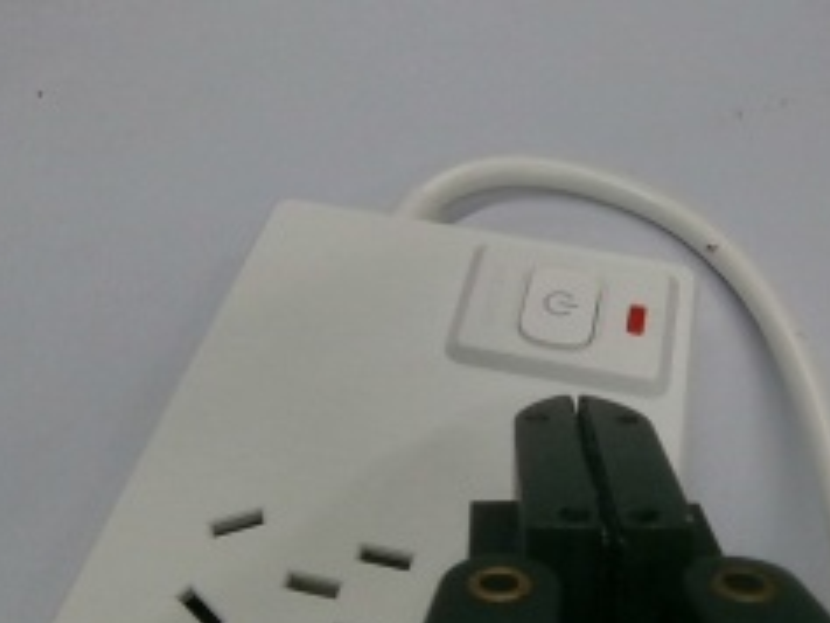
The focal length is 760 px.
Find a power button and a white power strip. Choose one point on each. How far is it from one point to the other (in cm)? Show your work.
Power button: at (562, 302), depth ≈ 13.8 cm
White power strip: at (400, 327), depth ≈ 13.6 cm
Offset in the image plane ≈ 2.9 cm
Depth offset = 13.8 - 13.6 = 0.2 cm
Distance = √(offset in the image plane² + depth offset²) = √(2.9² + 0.2²) = 2.9 cm
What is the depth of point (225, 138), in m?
0.200
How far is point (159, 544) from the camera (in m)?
0.113
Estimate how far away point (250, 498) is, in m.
0.117
